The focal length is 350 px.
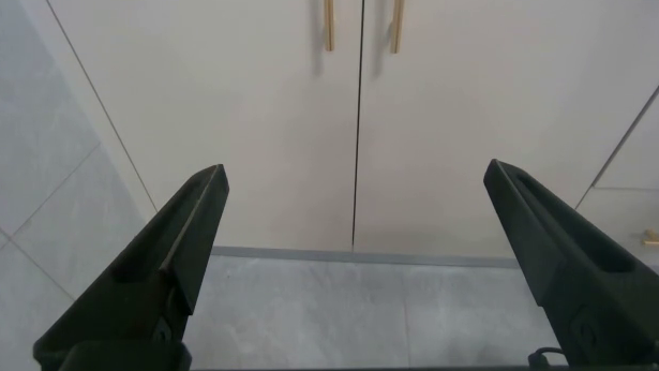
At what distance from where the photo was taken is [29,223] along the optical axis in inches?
18.36

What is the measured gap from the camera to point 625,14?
40.4 cm

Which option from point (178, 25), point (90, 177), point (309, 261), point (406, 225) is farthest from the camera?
point (309, 261)

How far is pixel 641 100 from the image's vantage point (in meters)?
0.474

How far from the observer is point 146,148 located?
0.596 meters

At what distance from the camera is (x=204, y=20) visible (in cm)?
44.6

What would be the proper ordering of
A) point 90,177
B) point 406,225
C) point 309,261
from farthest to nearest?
point 309,261 > point 406,225 > point 90,177

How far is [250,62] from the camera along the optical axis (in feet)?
1.576

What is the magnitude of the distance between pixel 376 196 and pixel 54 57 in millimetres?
539

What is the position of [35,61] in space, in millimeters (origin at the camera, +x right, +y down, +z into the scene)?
(-399, -169, 473)

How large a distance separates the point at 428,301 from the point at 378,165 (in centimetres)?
37.5

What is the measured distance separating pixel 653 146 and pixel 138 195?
887 mm

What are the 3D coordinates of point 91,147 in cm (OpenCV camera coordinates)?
(-39.2, -6.2, 57.2)

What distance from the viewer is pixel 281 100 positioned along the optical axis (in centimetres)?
51.7

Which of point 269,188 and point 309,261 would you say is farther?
point 309,261

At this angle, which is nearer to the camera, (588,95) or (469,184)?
(588,95)

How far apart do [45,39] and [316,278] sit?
2.152 ft

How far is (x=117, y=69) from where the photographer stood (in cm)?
50.2

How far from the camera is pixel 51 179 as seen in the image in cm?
50.2

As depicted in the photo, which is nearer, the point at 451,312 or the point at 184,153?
the point at 184,153

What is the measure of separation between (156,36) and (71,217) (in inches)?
12.12

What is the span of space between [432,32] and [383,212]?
0.334 metres

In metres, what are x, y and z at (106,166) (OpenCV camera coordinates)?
(-0.390, -0.033, 0.609)
